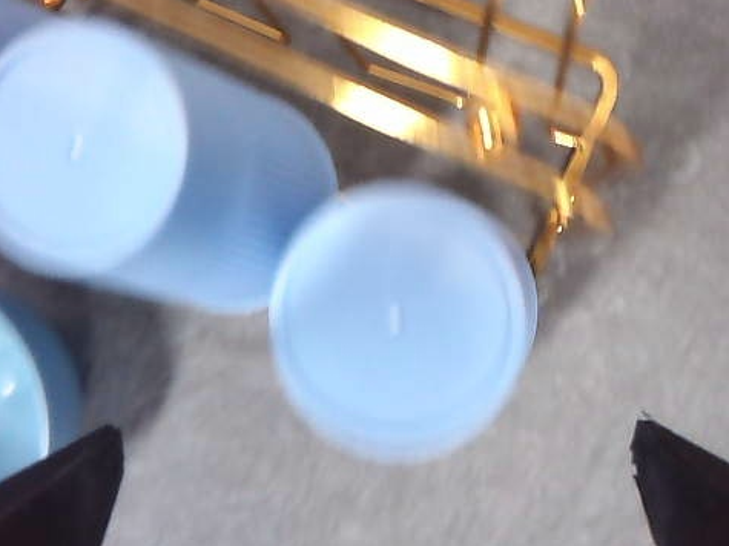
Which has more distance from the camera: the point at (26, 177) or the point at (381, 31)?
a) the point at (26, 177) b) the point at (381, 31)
b) the point at (381, 31)

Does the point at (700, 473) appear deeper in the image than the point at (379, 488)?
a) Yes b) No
b) No

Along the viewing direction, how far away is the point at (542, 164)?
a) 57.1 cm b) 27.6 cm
b) 27.6 cm

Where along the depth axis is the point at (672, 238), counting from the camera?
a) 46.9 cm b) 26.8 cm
b) 26.8 cm

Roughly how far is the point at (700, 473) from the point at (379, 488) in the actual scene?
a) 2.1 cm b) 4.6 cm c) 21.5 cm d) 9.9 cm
c) 21.5 cm

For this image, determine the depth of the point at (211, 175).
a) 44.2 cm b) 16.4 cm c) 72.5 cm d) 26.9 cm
b) 16.4 cm

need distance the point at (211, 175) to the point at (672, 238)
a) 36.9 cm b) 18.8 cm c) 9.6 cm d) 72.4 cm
b) 18.8 cm

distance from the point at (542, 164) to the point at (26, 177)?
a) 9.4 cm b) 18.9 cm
b) 18.9 cm

